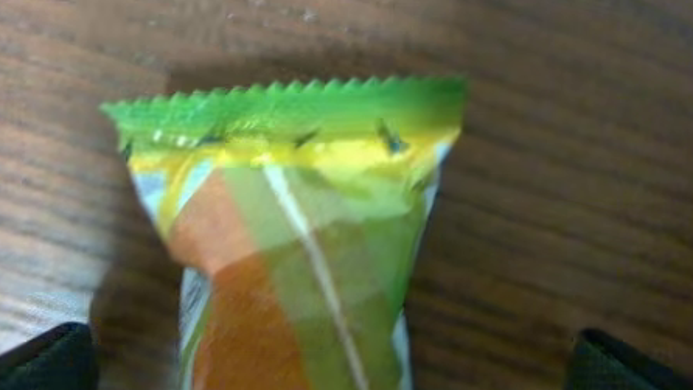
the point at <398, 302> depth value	3.2 inches
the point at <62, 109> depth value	3.8 inches
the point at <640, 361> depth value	3.2 inches
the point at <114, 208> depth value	3.9 inches
